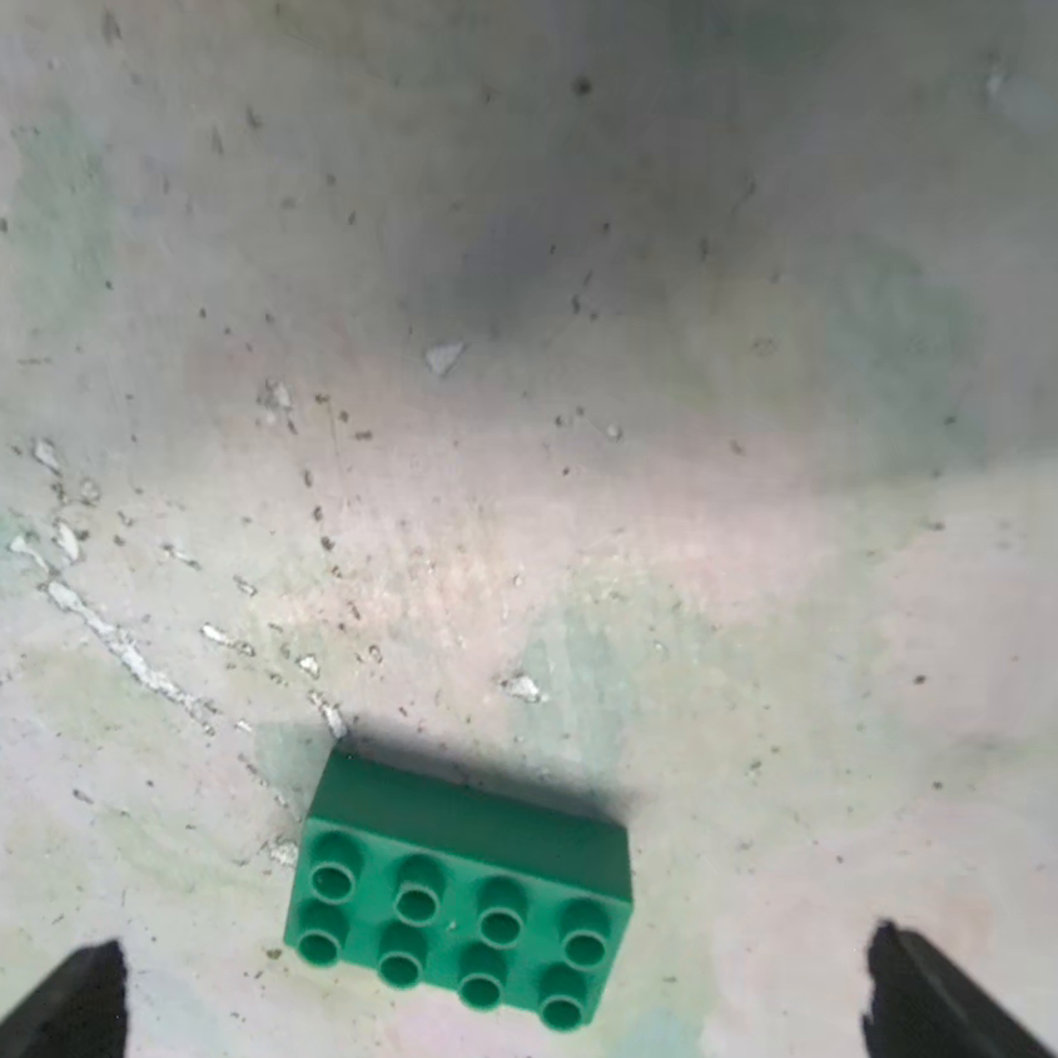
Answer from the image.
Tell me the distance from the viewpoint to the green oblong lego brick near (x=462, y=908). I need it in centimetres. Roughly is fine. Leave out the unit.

16

